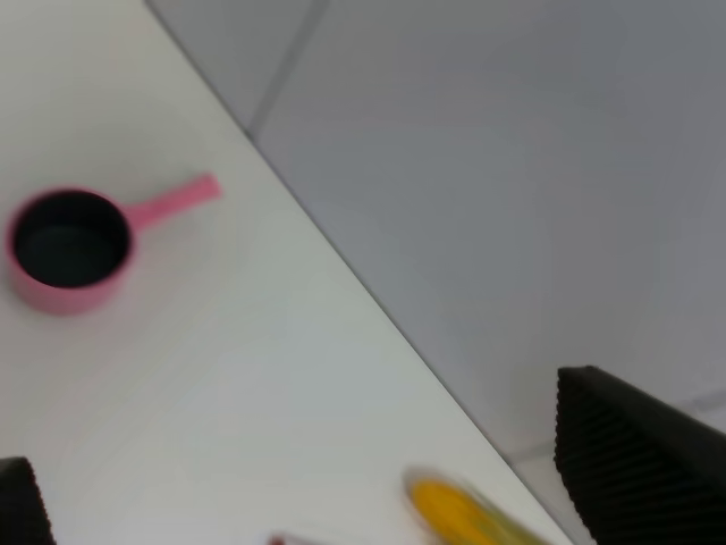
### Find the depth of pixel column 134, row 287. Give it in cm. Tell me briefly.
53 cm.

